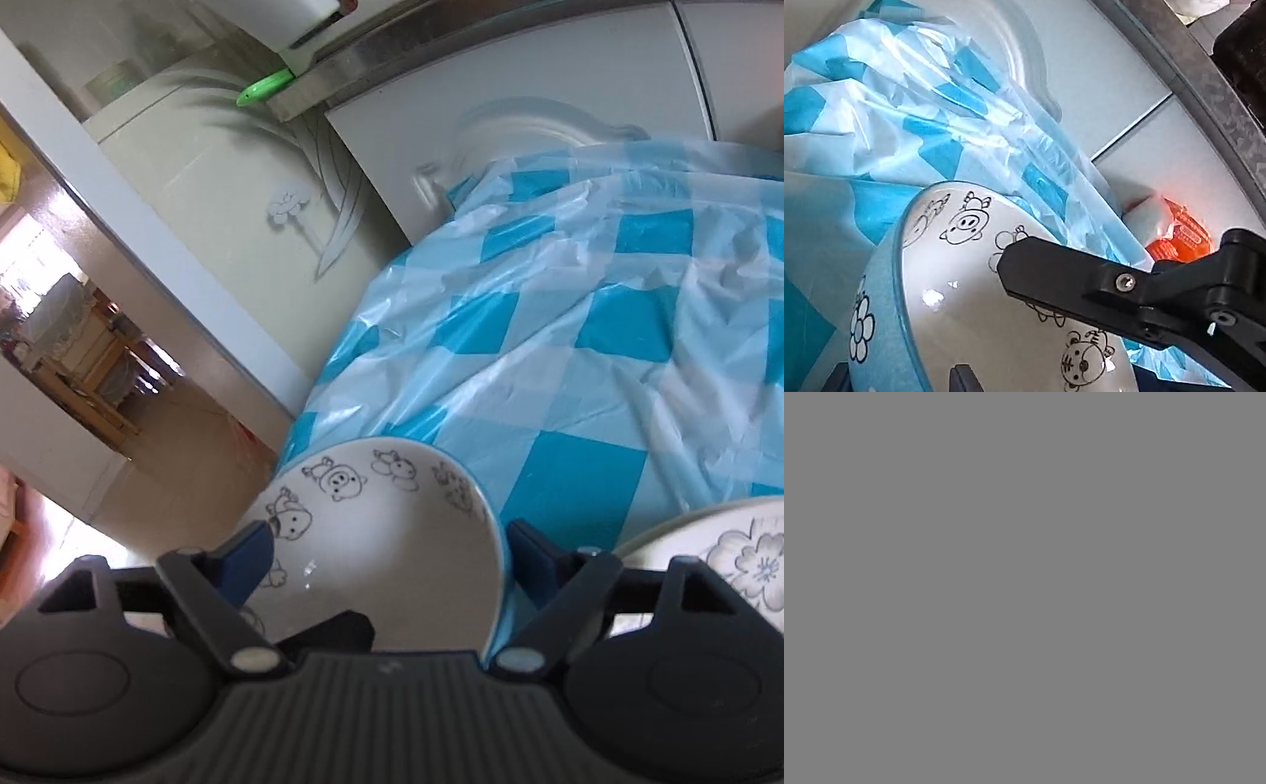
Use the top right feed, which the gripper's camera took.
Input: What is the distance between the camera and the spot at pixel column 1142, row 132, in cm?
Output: 54.9 centimeters
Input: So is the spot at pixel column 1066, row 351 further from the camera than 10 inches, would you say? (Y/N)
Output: N
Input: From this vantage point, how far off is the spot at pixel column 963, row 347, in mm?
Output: 179 millimeters
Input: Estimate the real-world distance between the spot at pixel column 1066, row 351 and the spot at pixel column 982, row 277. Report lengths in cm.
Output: 4.8 centimeters
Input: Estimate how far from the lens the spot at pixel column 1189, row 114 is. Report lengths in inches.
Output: 20.5 inches
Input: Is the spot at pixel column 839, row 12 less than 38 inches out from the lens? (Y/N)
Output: Y
